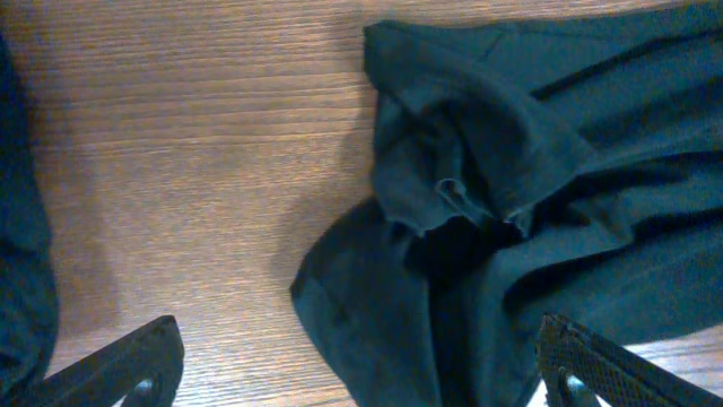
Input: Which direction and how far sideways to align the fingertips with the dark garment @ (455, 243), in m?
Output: 0.045m right
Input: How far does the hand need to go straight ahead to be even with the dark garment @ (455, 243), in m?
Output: approximately 0.079m
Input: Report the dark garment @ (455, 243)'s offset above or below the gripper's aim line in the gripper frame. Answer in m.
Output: 0.022m down
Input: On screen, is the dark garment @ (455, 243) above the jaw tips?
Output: yes
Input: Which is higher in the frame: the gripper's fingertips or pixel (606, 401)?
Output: the gripper's fingertips
